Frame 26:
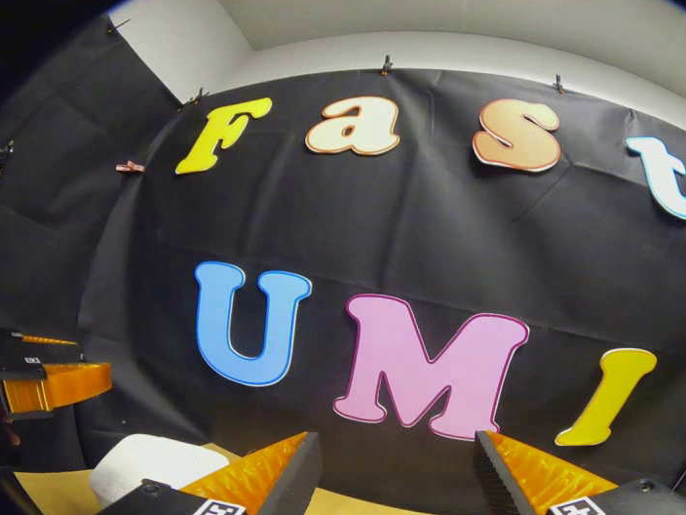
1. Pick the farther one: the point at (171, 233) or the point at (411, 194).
point at (171, 233)
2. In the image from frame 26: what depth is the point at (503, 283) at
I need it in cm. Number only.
54.4
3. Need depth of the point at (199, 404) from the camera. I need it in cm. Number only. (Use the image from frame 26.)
74.2
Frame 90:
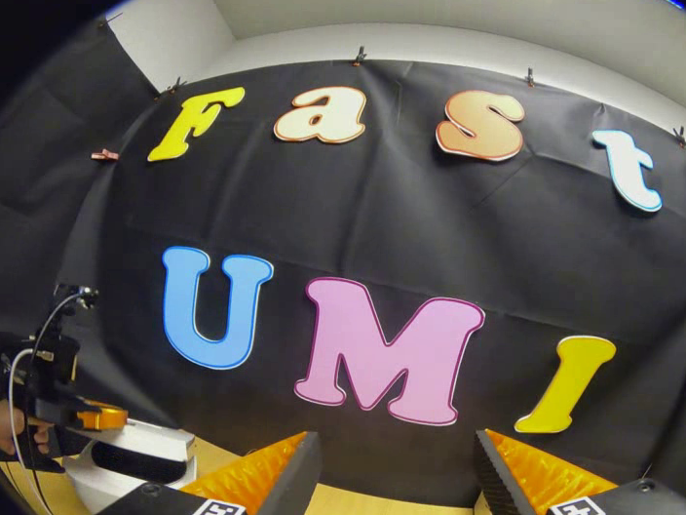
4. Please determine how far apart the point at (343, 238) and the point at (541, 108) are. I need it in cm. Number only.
67.8
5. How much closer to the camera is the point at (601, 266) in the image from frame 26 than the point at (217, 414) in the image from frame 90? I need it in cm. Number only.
23.0
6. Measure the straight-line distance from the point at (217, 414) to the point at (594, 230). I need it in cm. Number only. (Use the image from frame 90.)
107.7
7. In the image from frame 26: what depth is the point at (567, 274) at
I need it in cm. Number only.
50.4
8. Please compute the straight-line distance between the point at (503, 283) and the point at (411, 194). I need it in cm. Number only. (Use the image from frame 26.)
28.4
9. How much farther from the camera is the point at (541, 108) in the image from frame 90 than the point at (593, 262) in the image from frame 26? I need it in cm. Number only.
16.0
